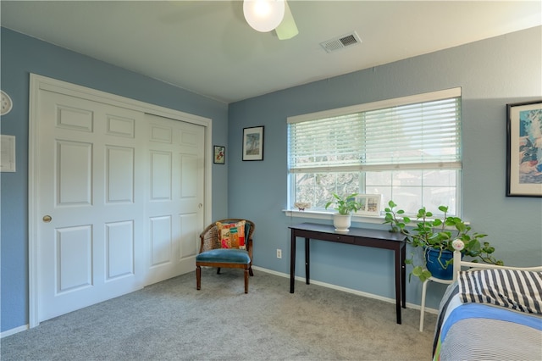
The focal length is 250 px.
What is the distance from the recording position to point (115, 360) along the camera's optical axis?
1683mm

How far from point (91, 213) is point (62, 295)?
29.6 inches

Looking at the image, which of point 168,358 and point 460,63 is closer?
point 168,358

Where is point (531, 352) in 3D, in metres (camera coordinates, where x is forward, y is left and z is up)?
(0.98, -1.04, -0.69)

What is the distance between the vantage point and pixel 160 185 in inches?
120

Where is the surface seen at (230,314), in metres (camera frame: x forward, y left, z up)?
(2.27, 0.37, -1.24)

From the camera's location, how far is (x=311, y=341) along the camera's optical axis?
189cm

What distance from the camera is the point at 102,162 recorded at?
250cm

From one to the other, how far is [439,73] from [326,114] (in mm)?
1112

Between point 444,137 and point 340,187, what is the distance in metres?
1.12

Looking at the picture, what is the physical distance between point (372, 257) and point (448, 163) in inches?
45.9

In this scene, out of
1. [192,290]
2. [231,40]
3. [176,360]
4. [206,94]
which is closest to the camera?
[176,360]

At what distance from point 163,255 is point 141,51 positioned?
229 centimetres

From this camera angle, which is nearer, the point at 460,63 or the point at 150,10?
the point at 150,10

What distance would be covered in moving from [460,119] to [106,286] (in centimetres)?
378

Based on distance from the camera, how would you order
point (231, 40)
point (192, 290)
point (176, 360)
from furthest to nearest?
point (192, 290), point (231, 40), point (176, 360)

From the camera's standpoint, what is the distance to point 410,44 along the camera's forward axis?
2.17 meters

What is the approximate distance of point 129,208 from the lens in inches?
107

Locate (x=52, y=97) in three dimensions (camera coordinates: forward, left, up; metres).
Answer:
(2.19, 1.94, 0.73)

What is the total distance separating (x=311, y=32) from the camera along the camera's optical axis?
1985 mm

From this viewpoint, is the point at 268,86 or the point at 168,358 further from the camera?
the point at 268,86

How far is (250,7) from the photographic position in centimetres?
129

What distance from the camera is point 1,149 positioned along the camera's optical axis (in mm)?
1921
